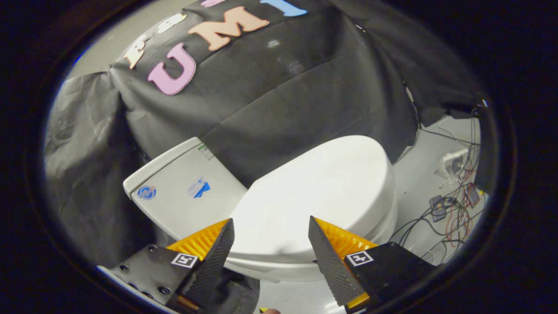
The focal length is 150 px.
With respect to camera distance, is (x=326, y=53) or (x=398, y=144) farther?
(x=398, y=144)

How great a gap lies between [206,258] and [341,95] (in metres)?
0.774

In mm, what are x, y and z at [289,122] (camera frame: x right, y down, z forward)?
(48, -173, 666)

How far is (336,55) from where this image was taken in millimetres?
568

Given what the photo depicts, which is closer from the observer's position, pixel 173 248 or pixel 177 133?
pixel 173 248

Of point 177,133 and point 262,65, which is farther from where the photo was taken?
point 177,133

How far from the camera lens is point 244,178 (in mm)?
736

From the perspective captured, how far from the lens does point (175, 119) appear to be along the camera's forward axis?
24.66 inches

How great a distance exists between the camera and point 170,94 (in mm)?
582

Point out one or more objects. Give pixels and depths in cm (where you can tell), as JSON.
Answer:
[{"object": "toilet lid", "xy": [317, 193]}, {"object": "tank", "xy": [180, 188], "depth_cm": 35.2}, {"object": "black cloth wall", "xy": [298, 94], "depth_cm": 63.0}, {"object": "floor", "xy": [421, 174]}]

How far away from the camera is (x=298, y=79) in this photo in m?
0.608

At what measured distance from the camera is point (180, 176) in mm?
371

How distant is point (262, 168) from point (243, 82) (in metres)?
0.467

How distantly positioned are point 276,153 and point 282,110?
0.229 meters

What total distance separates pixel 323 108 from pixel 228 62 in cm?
50.1

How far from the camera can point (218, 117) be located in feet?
2.115

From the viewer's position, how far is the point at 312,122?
0.669 meters

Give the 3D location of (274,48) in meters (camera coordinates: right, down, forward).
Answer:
(-0.014, -0.572, 0.542)
